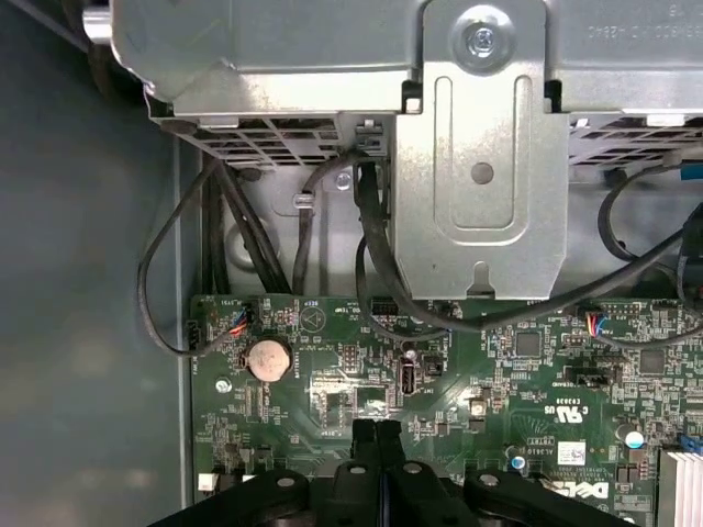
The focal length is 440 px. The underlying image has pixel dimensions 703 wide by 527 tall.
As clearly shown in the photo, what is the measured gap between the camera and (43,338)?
120mm

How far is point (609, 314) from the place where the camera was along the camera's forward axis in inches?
7.98

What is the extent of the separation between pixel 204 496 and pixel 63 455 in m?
0.102

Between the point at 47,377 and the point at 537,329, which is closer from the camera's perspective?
the point at 47,377

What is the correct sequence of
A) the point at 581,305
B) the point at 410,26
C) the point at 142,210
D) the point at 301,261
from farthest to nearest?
the point at 301,261 → the point at 581,305 → the point at 142,210 → the point at 410,26

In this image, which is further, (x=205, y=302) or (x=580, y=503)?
(x=205, y=302)

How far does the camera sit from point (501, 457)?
20.9cm

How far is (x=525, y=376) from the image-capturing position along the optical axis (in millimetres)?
206

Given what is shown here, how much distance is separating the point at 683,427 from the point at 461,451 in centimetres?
10.5

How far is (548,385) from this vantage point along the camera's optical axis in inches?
8.11

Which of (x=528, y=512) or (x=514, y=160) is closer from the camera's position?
(x=528, y=512)

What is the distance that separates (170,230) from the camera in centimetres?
19.4

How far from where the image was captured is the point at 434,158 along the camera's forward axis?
0.401 feet

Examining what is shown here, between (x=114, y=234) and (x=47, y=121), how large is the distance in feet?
0.146

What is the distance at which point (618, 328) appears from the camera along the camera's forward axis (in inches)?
7.99

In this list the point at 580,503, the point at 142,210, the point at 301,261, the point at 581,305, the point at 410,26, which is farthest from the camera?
the point at 301,261

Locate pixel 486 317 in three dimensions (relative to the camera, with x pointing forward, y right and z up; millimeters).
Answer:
(194, 61, -22)

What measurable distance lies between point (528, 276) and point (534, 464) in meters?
0.132

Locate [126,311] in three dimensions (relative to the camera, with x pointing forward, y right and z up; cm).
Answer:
(16.2, -8.3, -1.6)

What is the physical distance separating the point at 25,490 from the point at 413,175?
0.441ft

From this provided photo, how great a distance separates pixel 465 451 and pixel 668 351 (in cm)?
10.6

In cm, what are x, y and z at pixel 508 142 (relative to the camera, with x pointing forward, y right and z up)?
(12.1, 4.4, 3.5)

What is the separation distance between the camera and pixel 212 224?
221mm
